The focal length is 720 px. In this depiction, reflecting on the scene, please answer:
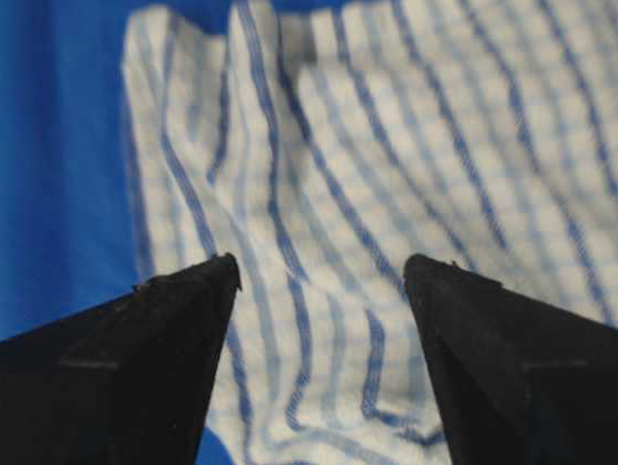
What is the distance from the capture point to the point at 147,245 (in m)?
0.275

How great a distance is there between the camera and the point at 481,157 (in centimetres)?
27.3

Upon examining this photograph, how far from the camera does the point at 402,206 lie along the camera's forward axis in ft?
0.880

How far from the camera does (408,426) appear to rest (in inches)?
10.21

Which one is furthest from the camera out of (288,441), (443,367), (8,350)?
(288,441)

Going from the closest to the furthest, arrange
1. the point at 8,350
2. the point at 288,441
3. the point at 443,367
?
the point at 8,350 < the point at 443,367 < the point at 288,441

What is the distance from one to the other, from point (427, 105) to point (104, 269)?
137 millimetres

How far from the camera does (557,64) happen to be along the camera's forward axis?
27.9 centimetres

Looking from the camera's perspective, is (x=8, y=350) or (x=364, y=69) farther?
(x=364, y=69)

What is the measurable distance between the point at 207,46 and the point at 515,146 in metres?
0.125

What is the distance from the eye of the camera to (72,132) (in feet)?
0.928

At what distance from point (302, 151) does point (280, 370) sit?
0.083 m

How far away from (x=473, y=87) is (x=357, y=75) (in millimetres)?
45

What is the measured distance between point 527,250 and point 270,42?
4.88 inches

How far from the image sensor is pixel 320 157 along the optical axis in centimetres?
27.6

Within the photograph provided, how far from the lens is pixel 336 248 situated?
266mm

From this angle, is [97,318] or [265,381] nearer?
[97,318]

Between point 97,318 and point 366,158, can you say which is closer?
point 97,318

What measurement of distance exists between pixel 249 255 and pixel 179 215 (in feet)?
0.103

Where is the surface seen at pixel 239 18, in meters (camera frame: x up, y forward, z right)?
(0.080, 0.271, -0.026)

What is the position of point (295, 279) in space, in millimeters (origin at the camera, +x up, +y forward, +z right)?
(-17, 266, -5)

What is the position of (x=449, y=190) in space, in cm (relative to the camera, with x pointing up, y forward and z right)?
(1.6, 27.2, 5.3)

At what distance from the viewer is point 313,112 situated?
27.8 cm
